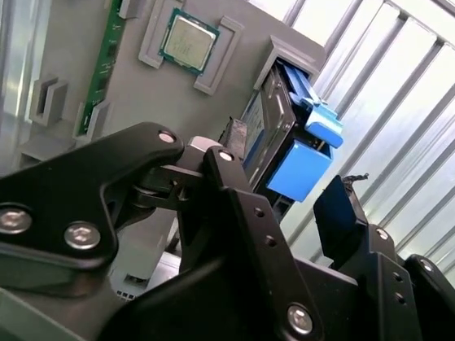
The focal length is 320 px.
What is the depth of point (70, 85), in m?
0.273
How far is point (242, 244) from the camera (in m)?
0.078
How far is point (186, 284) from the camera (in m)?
0.069
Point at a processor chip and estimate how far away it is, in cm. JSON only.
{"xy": [189, 42], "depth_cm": 24.5}
